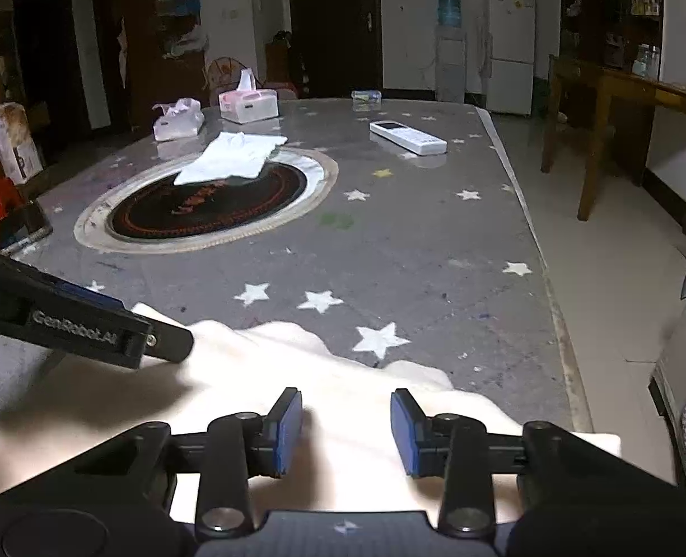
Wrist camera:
Query: How far off is point [273, 47] from whoever took this picture in cm? Roughly is fine. Use a full sentence.
Result: The distance between the lens and point [273, 47] is 386 cm.
Query: distance from camera to point [197, 305] in cm? Roughly is fine. Use a full sentence.
Result: The distance between the lens and point [197, 305] is 26 cm.
Query: how far away is point [273, 47] from point [324, 471]
In cm, please. Roughly is fine. Use a full sentence.
Result: The 3D distance between point [324, 471] and point [273, 47] comes to 455 cm.
